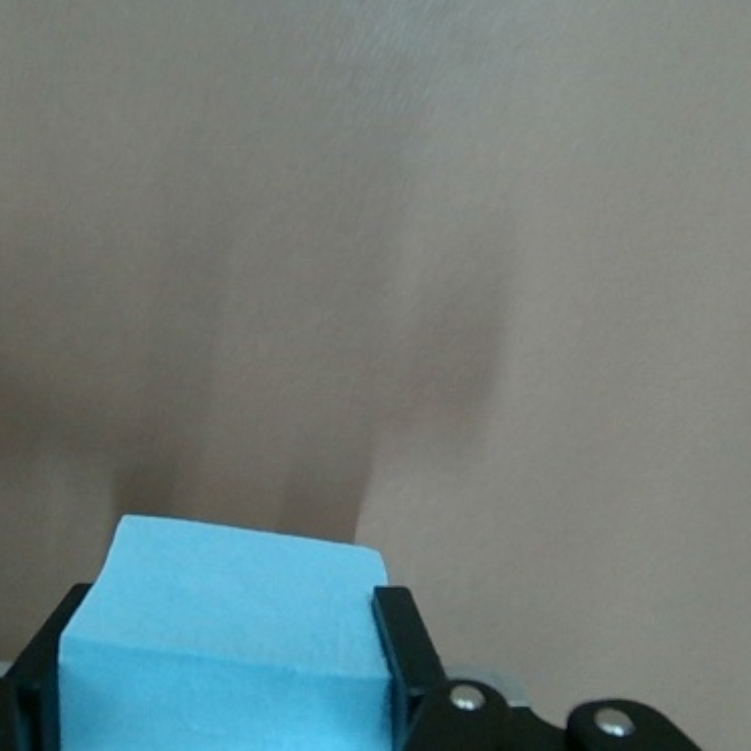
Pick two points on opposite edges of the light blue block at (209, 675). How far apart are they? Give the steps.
Real span: about 5.2 cm
Endpoints: (59, 675), (388, 675)
Span in the image = 388 - 59 = 329 px
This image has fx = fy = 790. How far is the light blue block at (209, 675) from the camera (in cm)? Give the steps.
Depth = focal length * real span / span in the image = 790 * 5.2 / 329 = 12.5 cm
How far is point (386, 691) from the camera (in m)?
0.125
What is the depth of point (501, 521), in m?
0.207
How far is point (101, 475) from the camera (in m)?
0.206
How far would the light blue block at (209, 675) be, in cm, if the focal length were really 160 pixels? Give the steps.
Depth = focal length * real span / span in the image = 160 * 5.2 / 329 = 2.5 cm
